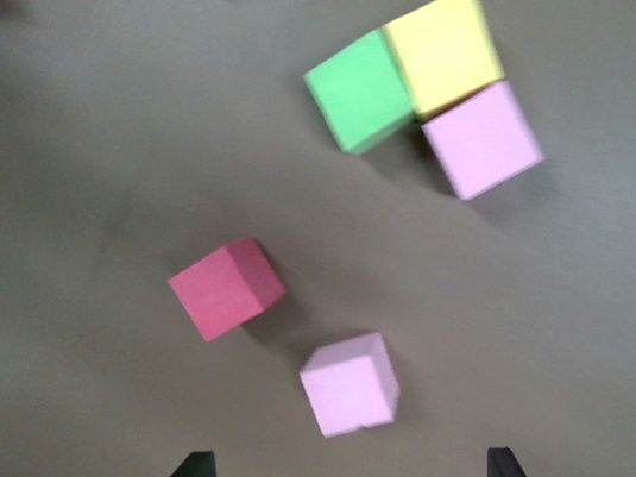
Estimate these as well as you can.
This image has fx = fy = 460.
Query: Keeping the green block at (358, 88) where it is, which way must the pink block at (233, 284) be moved to reach it, right or left?
Result: right
Query: To place the pink block at (233, 284) at the yellow block at (442, 44), which direction across the image would it travel, left or right?
Result: right
Query: Please say whether the pink block at (233, 284) is too wide for gripper fingers that open to 4 centimeters. (yes/no)
Result: Yes.
Query: To drag the green block at (358, 88) across to the pink block at (233, 284), does it go up or down in the image?
Result: down
Query: With respect to the picture, does the pink block at (233, 284) head down or up to reach the yellow block at (442, 44)?
Result: up
